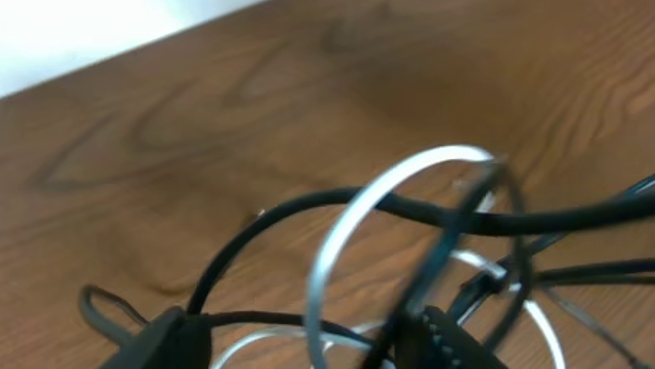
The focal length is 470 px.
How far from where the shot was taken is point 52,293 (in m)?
0.378

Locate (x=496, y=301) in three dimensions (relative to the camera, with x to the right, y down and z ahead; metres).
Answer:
(0.158, 0.109, 0.452)

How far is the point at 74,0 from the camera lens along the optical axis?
40.0 centimetres

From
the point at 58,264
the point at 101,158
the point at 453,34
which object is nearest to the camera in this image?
the point at 58,264

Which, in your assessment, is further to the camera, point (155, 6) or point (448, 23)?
point (448, 23)

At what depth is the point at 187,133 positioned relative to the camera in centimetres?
46.1

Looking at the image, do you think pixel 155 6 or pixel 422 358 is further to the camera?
pixel 155 6

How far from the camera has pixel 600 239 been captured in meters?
0.505

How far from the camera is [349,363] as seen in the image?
0.408 meters

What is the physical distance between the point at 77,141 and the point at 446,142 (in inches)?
14.86

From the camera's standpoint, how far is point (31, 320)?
367 millimetres

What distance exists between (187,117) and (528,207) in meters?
0.366

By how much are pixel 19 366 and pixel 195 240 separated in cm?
16.3

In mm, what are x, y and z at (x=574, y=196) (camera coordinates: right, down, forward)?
(267, 12, 521)

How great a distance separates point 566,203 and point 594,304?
0.348 feet

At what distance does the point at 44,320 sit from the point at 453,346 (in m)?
0.392

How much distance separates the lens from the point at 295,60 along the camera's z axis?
52.5cm

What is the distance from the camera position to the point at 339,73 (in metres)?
0.529

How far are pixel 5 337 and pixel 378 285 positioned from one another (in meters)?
0.311

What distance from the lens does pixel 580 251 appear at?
0.494 metres

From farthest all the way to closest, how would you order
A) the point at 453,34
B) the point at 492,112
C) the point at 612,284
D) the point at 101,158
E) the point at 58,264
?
the point at 453,34 → the point at 492,112 → the point at 612,284 → the point at 101,158 → the point at 58,264

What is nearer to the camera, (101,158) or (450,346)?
(450,346)

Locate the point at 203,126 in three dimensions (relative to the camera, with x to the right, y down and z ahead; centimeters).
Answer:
(-12.6, -5.9, 46.8)
